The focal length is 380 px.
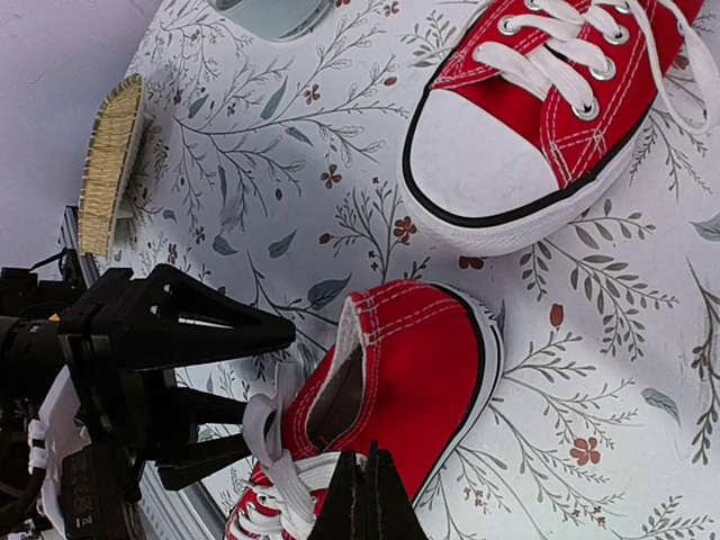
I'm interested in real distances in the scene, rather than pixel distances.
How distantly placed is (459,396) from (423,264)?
69mm

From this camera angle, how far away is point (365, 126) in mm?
205

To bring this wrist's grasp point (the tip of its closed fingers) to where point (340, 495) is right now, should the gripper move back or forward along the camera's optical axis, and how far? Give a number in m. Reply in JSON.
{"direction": "back", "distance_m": 0.023}

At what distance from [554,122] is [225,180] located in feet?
0.758

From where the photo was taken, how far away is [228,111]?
277mm

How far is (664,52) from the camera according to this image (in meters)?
0.088

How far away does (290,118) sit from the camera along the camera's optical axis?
237 mm

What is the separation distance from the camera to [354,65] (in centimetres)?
21.2

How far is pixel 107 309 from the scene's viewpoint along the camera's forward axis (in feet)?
0.448

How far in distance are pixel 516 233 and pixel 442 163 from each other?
3.6 cm

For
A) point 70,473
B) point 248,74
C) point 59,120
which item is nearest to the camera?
point 70,473

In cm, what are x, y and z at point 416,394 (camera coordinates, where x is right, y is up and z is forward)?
(2.0, -4.6, 13.2)

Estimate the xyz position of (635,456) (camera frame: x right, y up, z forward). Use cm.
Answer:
(11.6, -8.0, 12.0)

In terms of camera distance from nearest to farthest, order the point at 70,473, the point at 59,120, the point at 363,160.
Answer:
1. the point at 70,473
2. the point at 363,160
3. the point at 59,120

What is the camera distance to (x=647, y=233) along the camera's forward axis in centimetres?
12.6

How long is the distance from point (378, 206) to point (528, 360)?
0.346 ft

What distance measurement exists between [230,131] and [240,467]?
0.836ft

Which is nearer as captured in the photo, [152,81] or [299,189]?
[299,189]

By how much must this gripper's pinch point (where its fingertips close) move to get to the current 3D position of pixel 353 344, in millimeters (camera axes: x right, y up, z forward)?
(-4, 28, 28)

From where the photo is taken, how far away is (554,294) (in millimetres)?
148

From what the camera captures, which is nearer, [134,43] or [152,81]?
[152,81]

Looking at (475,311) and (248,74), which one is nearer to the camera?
(475,311)

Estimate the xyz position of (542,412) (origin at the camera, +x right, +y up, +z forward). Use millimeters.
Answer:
(78, -63, 146)

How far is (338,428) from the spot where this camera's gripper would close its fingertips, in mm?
54

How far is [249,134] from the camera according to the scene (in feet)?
0.851

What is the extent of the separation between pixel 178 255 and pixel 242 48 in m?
0.185

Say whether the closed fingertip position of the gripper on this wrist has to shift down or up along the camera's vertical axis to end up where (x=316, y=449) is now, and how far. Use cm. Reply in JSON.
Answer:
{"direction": "down", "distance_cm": 2.2}
